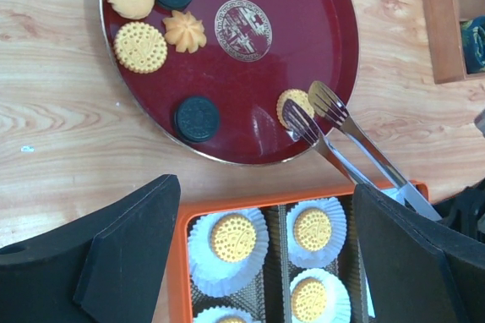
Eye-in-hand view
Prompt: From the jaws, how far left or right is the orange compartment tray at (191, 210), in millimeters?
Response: 66 mm left.

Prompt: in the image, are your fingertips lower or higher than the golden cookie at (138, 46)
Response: Lower.

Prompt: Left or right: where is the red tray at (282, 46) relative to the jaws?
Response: Right.

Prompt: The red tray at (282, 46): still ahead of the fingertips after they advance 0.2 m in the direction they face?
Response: Yes.

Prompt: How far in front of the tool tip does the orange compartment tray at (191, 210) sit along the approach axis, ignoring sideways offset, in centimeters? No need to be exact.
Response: 7 cm.

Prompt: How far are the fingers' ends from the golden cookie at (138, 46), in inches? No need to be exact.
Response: 10 in.

